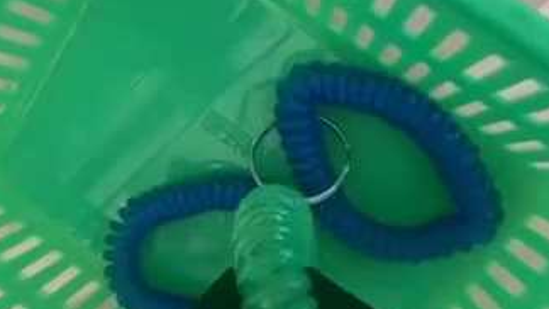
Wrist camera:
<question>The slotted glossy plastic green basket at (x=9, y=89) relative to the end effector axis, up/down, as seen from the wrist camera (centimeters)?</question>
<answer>3.2 cm up</answer>
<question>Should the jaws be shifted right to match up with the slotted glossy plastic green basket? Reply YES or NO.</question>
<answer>NO</answer>
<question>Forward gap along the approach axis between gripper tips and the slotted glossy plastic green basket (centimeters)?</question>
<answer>5.1 cm</answer>
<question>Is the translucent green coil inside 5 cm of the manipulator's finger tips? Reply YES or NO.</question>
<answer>YES</answer>
